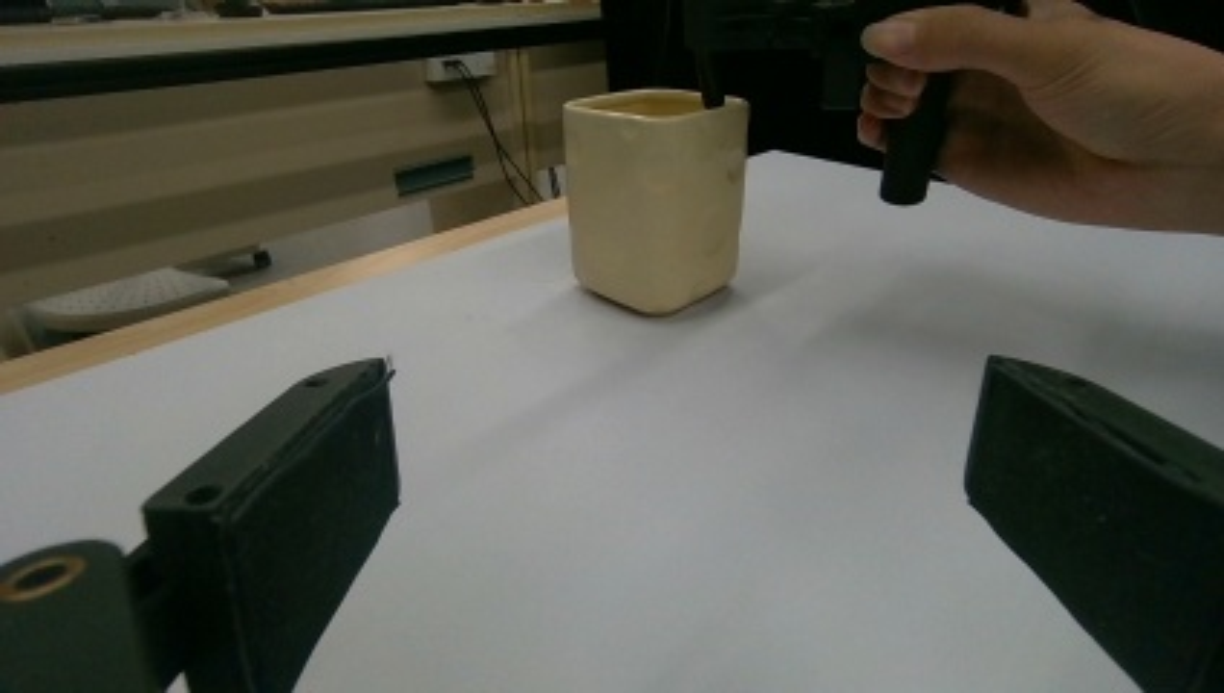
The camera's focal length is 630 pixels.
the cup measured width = 9.5cm
